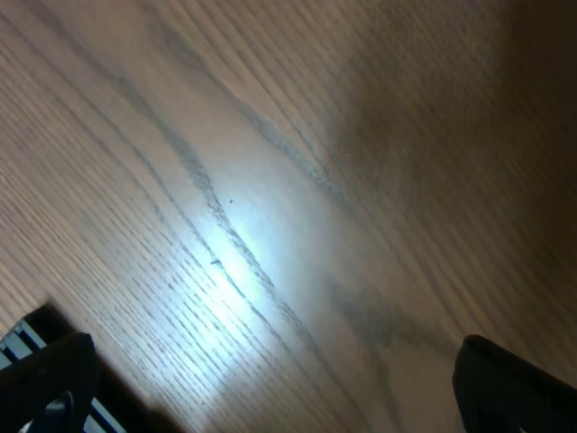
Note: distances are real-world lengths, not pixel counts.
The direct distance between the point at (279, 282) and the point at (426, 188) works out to 100 mm.
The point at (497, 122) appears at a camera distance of 208 mm.
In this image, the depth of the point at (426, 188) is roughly 218 mm.
